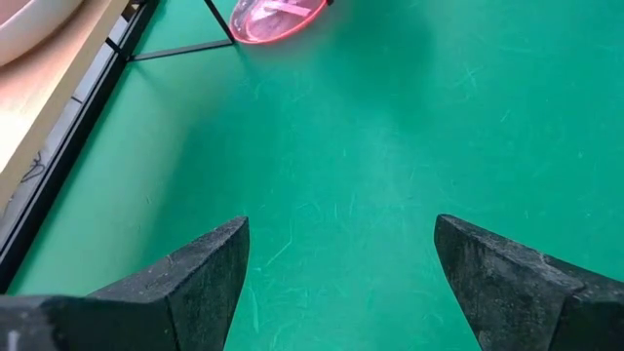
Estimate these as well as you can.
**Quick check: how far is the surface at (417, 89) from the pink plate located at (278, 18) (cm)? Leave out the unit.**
23

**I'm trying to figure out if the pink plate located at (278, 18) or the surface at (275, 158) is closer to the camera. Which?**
surface at (275, 158)

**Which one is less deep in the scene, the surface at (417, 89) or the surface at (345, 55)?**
surface at (417, 89)

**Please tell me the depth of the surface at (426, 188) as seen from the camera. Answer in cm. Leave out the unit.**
26

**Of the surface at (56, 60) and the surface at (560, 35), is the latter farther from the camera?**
Yes.

